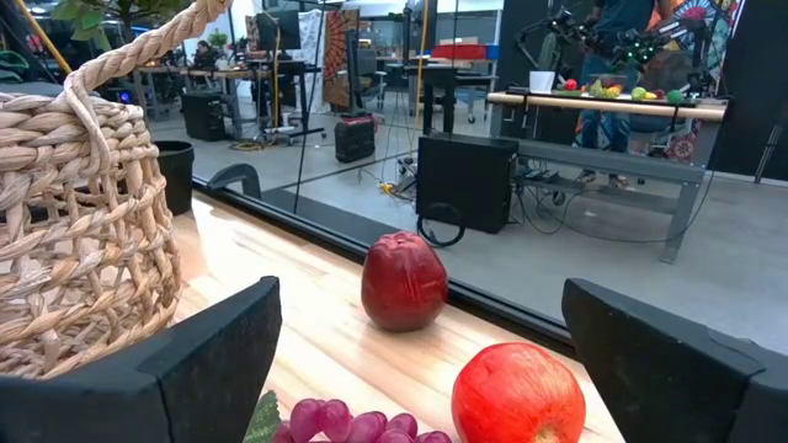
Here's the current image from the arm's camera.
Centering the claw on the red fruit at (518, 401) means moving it 60 millimetres to the right and 114 millimetres down.
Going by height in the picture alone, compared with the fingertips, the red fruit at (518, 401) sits lower.
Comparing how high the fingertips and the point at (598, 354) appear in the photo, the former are higher.
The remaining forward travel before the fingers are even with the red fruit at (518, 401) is 75 millimetres.
